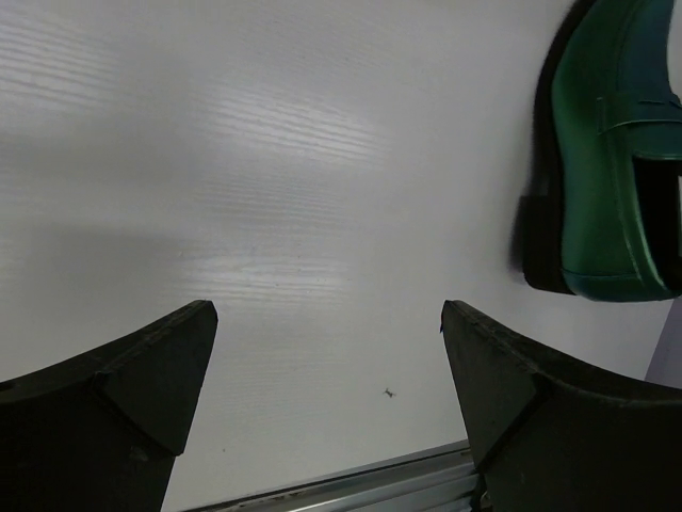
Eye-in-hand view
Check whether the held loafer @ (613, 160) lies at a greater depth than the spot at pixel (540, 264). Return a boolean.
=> False
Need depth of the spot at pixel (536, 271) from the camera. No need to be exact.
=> About 15 inches
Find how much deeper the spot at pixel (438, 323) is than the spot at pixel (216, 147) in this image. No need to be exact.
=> About 5 inches
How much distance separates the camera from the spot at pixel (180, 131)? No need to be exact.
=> About 9 inches
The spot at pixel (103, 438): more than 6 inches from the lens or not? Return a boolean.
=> False
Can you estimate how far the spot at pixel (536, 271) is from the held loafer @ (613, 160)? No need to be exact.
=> About 5 inches
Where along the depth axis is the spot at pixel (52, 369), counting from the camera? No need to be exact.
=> About 3 inches
